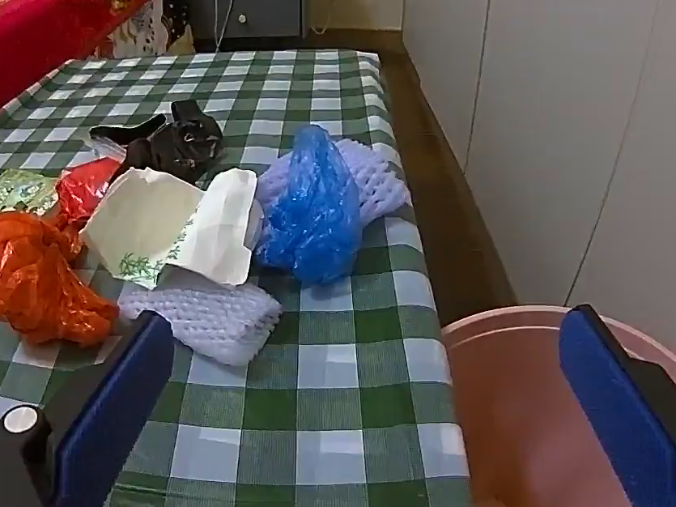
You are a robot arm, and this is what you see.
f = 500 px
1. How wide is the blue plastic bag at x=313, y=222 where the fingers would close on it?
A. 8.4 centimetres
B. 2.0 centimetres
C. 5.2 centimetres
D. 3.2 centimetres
C
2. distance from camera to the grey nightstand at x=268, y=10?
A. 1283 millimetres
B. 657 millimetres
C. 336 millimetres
A
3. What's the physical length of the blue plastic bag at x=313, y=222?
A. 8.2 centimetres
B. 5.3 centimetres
A
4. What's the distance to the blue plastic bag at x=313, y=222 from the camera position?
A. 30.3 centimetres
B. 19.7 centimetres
A
